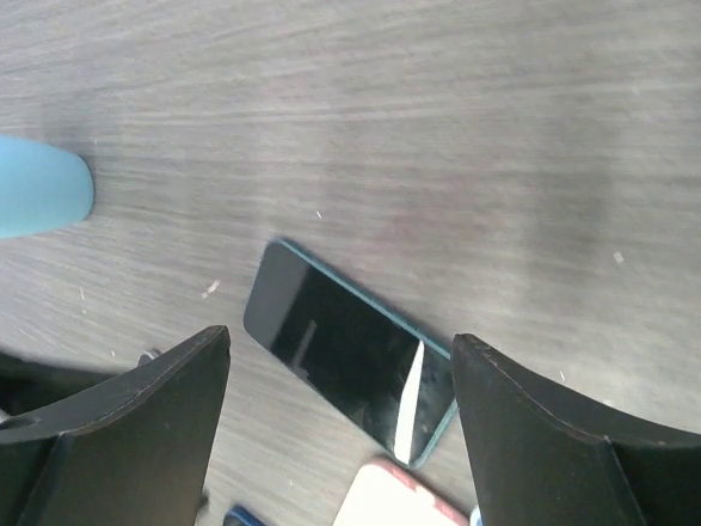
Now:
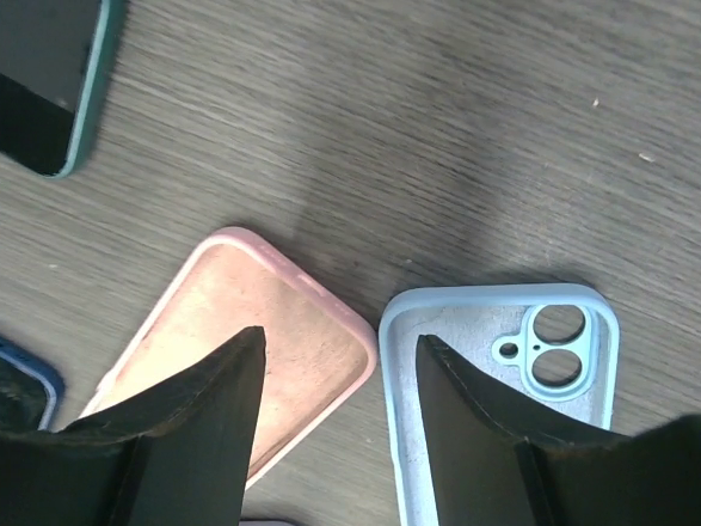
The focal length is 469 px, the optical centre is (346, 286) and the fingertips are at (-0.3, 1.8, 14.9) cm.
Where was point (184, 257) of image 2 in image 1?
[353, 477]
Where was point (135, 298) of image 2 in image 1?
[332, 502]
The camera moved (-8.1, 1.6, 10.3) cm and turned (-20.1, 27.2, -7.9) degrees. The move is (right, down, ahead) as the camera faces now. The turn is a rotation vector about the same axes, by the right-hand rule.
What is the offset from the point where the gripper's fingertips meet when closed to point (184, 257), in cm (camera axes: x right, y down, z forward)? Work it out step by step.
In image 1: (353, 477)
Lens distortion: small
Corrected for the turn = (353, 477) rotated by (20.1, -27.2, 7.9) degrees = (104, 295)
Shift in x = 104 - 184 = -80 px
Pixels from centre = 104 - 346 = -242 px
Depth = (focal length * move right - pixels from centre * move ahead) / shift = (469 * (-8.1) - (-242) * 10.3) / (-80) = (-3798.9 - (-2492.6)) / (-80) = -1306.3 / (-80) = 16.3 cm
Right of the camera = (x - centre x) * depth / focal length = (184 - 346) * 16.3 / 469 = -5.6 cm
Down from the camera = (y - centre y) * depth / focal length = (257 - 286) * 16.3 / 469 = -1.0 cm
From the fingertips = (right, down, depth) - fingertips = (-5.6, -1.0, 16.3) - (-0.3, 1.8, 14.9) = (-5.3, -2.8, 1.4) cm
Between the fingers? no
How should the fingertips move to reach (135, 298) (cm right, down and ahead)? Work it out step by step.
In image 1: (332, 502)
Lens distortion: small
Corrected for the turn = (332, 502) rotated by (20.1, -27.2, 7.9) degrees = (78, 318)
Shift in x = 78 - 135 = -57 px
Pixels from centre = 78 - 346 = -268 px
Depth = (focal length * move right - pixels from centre * move ahead) / shift = (469 * (-8.1) - (-268) * 10.3) / (-57) = (-3798.9 - (-2760.4)) / (-57) = -1038.5 / (-57) = 18.2 cm
Right of the camera = (x - centre x) * depth / focal length = (135 - 346) * 18.2 / 469 = -8.2 cm
Down from the camera = (y - centre y) * depth / focal length = (298 - 286) * 18.2 / 469 = 0.5 cm
From the fingertips = (right, down, depth) - fingertips = (-8.2, 0.5, 18.2) - (-0.3, 1.8, 14.9) = (-7.9, -1.3, 3.3) cm
Between the fingers? no
